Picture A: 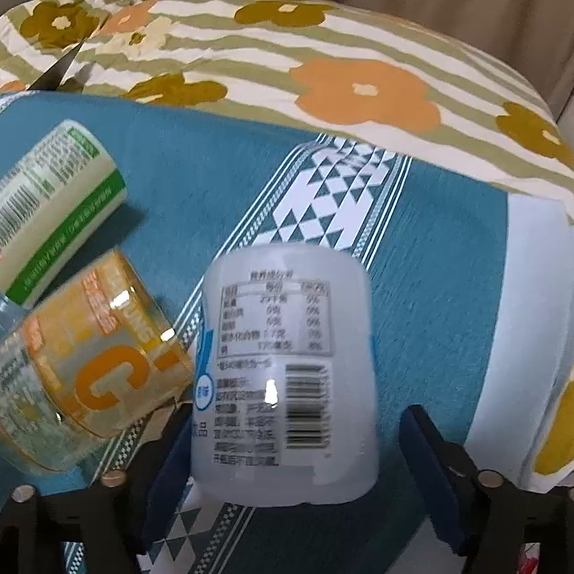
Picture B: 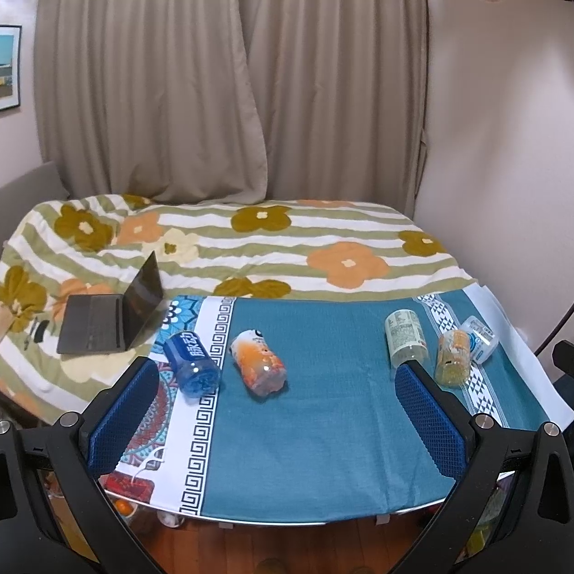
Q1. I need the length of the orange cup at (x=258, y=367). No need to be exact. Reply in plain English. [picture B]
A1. A ruler laid along the orange cup at (x=258, y=367) would read about 10 centimeters.

